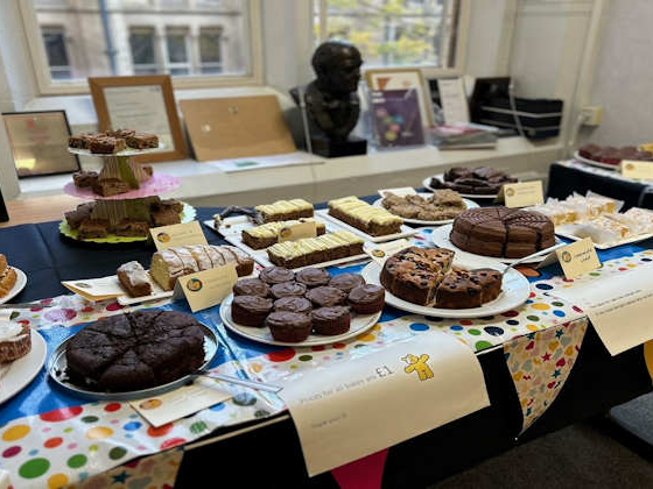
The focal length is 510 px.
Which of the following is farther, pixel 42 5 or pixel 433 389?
pixel 42 5

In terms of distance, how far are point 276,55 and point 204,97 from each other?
0.52 m

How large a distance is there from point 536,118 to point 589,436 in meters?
2.14

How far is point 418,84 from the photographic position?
330 cm

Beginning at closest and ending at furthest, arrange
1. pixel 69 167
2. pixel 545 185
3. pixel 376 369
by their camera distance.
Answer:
pixel 376 369
pixel 69 167
pixel 545 185

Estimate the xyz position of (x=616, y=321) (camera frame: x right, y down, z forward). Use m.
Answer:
(0.64, 0.17, 1.12)

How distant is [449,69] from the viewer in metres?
3.74

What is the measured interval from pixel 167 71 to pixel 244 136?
2.63 feet

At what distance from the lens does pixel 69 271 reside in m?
1.26

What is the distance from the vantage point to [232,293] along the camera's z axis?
1.10m

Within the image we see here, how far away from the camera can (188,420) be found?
2.48 feet

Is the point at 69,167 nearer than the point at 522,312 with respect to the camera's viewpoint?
No

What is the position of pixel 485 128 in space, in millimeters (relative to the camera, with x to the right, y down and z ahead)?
(1013, -738, 3226)

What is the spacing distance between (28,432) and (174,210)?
0.88 m

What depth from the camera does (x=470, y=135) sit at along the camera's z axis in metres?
3.14

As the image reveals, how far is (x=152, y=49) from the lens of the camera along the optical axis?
338cm

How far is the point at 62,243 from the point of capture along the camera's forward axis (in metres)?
1.45

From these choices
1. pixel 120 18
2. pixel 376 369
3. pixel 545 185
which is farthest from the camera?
pixel 545 185

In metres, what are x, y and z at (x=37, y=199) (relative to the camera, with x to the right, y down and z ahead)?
(-1.09, -0.17, 1.92)

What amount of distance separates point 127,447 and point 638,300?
1.10 meters

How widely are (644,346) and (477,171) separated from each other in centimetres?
87

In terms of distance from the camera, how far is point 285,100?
10.1ft

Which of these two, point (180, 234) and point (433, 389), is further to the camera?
point (180, 234)
